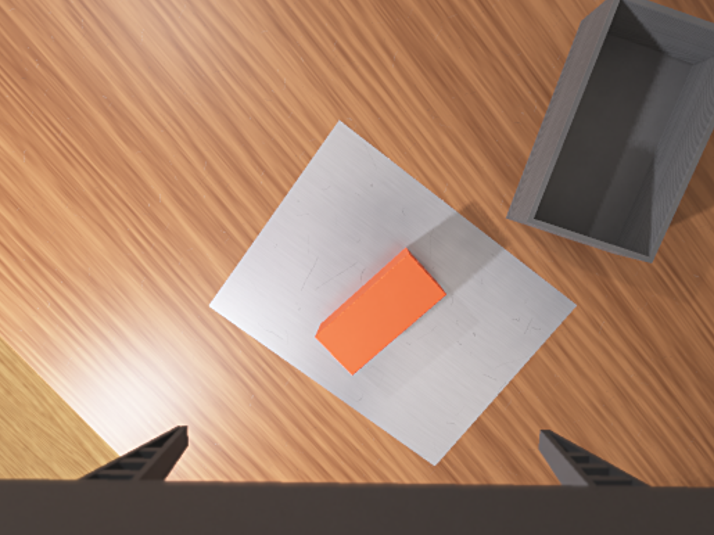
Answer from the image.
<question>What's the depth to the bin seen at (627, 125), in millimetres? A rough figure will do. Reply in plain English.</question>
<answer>Roughly 418 millimeters from the viewpoint.</answer>
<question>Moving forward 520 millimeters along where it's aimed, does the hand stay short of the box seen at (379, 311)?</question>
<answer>No.</answer>
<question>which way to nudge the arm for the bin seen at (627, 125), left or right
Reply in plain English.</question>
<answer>Pretty sure it's right.</answer>
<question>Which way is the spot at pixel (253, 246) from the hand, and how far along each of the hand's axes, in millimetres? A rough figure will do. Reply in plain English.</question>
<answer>It needs 114 millimeters left, 31 millimeters up and 327 millimeters forward.</answer>
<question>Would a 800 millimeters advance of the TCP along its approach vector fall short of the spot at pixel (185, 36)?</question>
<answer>No.</answer>
